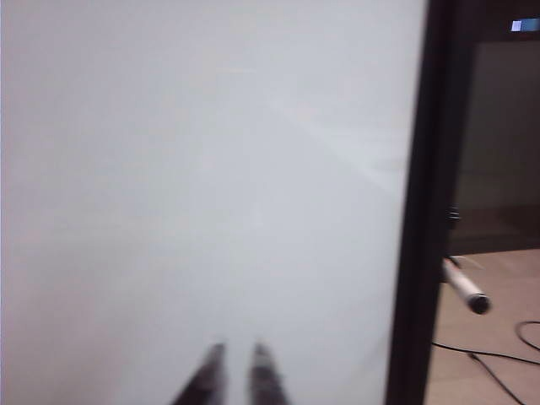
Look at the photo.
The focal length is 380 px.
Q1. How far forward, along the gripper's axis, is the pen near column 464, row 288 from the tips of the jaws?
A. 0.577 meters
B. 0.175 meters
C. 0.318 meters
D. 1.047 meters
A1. B

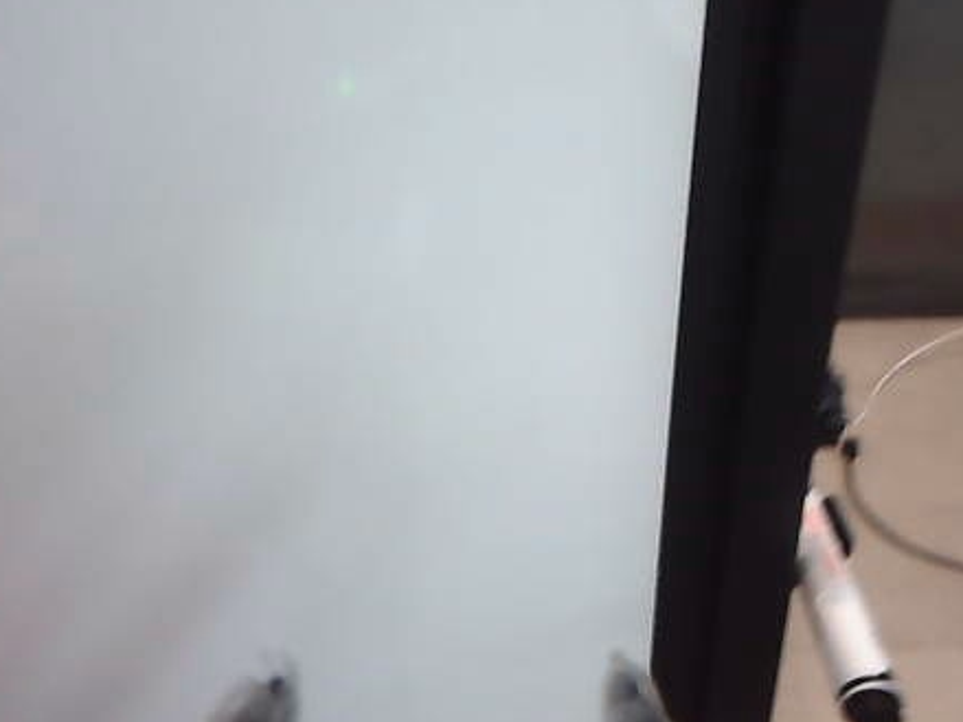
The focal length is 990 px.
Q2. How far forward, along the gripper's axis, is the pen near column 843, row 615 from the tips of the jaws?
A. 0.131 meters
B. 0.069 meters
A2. A

